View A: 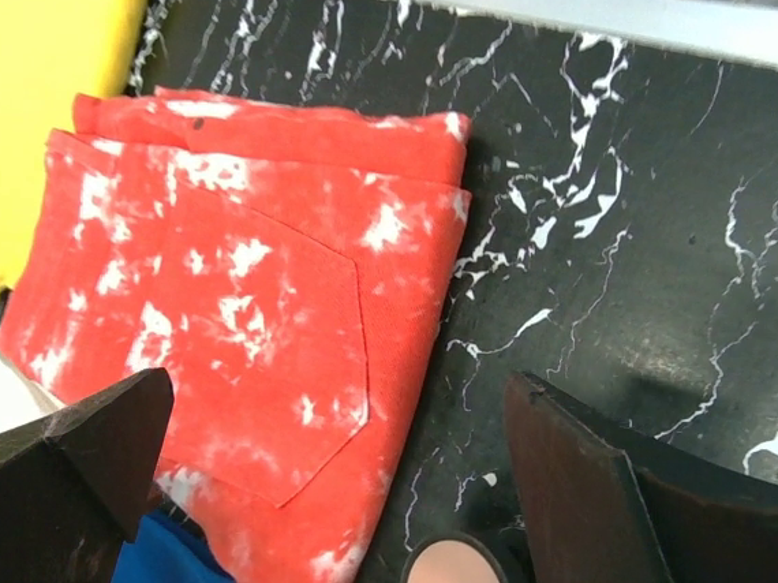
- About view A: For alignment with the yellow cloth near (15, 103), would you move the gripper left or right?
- left
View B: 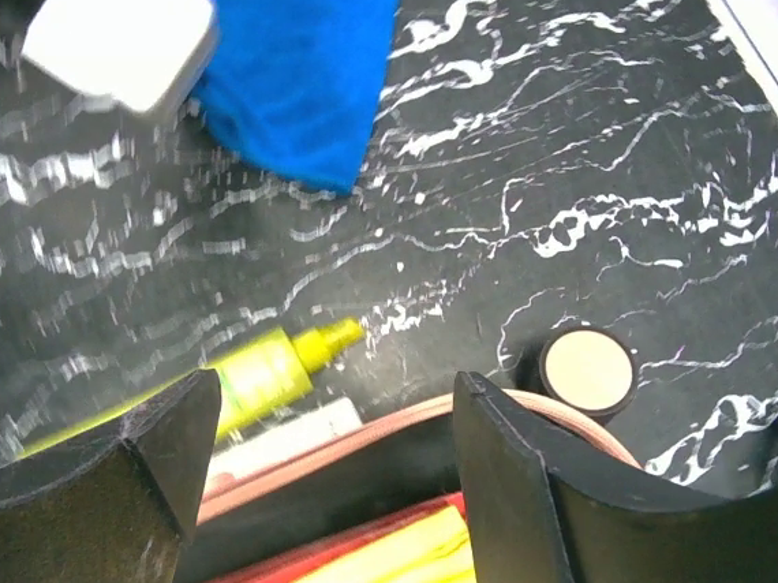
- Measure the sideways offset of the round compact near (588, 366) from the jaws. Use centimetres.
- right by 13 cm
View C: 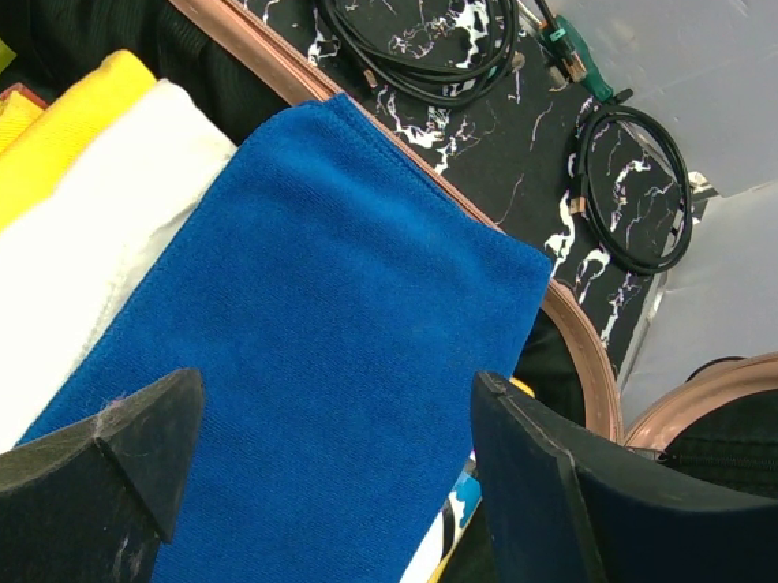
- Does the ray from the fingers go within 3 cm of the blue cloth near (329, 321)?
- no
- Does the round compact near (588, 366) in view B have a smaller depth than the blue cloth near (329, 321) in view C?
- no
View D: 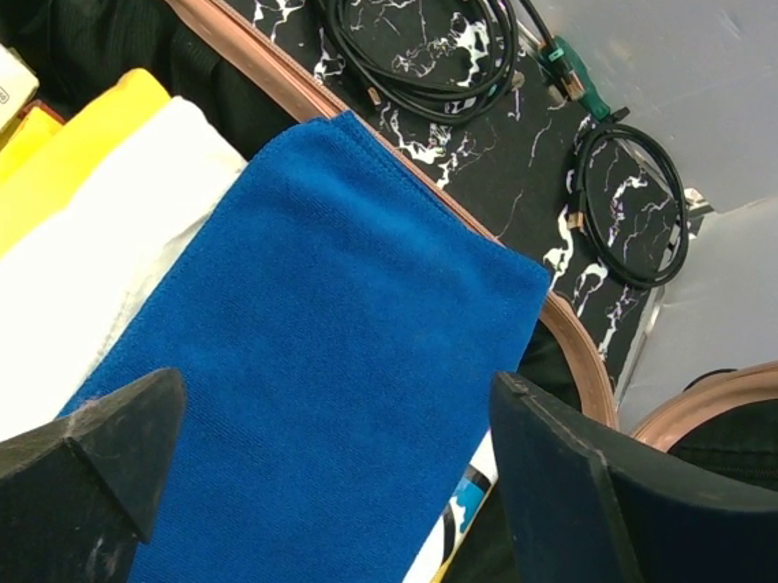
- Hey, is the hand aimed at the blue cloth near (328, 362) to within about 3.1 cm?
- no
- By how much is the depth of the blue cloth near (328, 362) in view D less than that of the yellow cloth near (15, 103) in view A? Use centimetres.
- 21 cm
